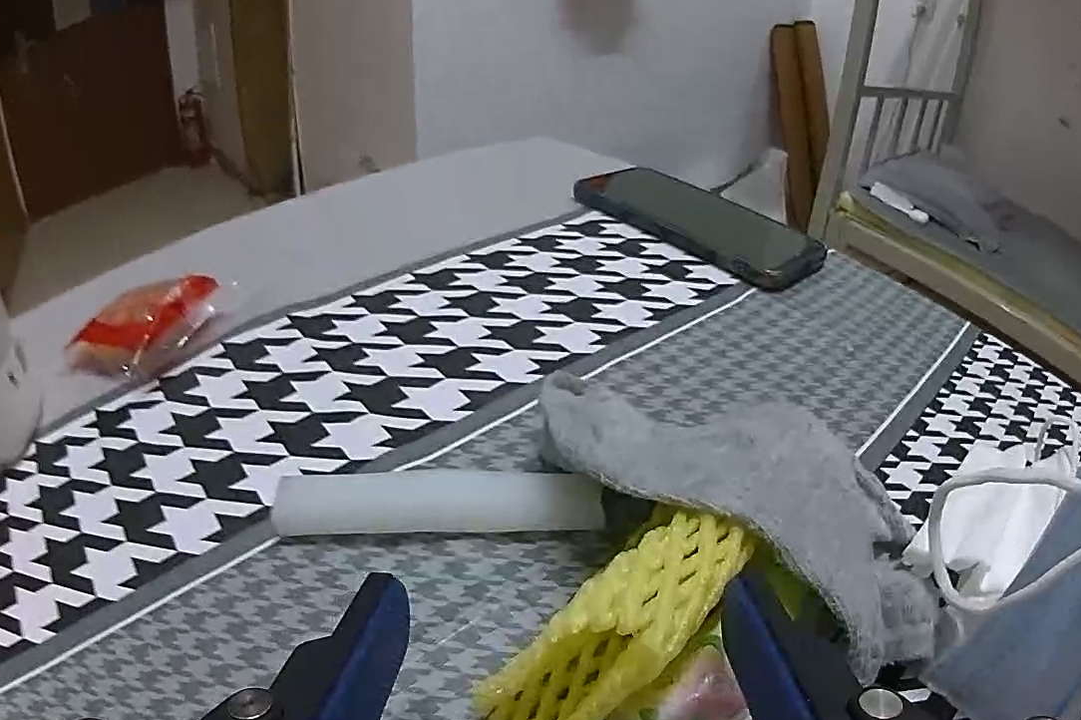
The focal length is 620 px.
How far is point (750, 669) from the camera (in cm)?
9.5
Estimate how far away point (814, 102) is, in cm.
187.5
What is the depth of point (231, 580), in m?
0.170
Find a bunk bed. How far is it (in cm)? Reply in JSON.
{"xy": [1074, 263], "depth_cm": 119.3}
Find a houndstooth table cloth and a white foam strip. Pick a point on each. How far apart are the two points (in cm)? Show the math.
Houndstooth table cloth: at (378, 345), depth ≈ 26.6 cm
White foam strip: at (439, 506), depth ≈ 18.8 cm
Gap across the image ≈ 7.5 cm
Depth gap = 26.6 − 18.8 = 7.8 cm
Total distance = √(gap across the image² + depth gap²) = √(7.5² + 7.8²) = 10.8 cm
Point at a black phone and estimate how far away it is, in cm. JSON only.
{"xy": [697, 226], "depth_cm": 35.3}
